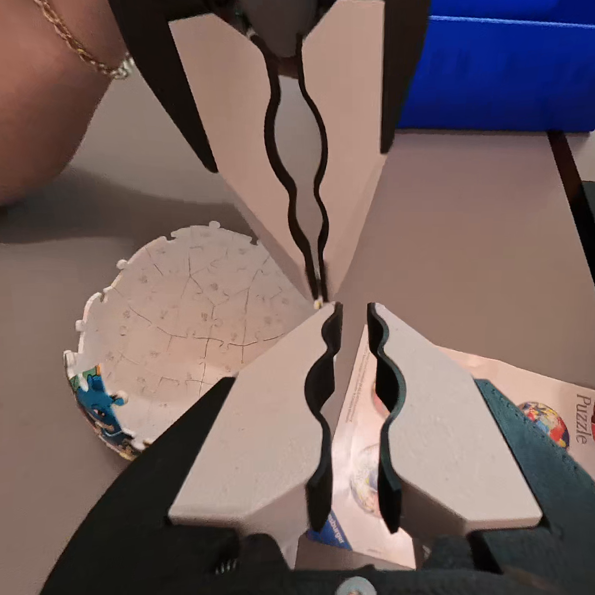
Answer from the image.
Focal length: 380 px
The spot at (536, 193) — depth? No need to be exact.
35 cm
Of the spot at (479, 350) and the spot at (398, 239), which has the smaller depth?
The spot at (479, 350)
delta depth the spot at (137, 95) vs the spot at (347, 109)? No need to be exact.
29 cm
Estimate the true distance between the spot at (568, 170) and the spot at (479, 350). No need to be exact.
24 cm
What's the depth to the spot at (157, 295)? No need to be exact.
24 cm
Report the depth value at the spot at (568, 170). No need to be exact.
36 cm
